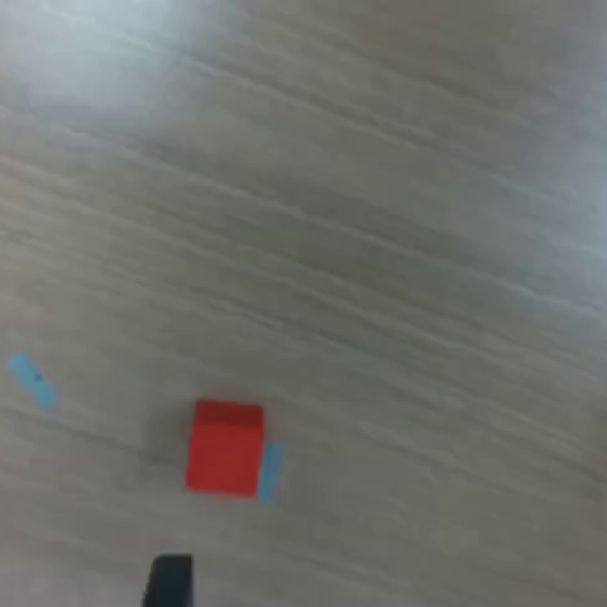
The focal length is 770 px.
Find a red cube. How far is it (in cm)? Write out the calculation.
Pixel: (226, 441)
Edge pixels: (220, 492), (232, 402)
Apparent size = √((232 - 220)² + (492 - 402)²) = 91 px
Actual size ≈ 3.4 cm
Depth = focal length × actual size / apparent size = 770 × 3.4 / 91 = 28.8 cm
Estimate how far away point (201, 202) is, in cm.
27.9
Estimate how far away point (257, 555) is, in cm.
30.0
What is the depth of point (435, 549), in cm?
30.1
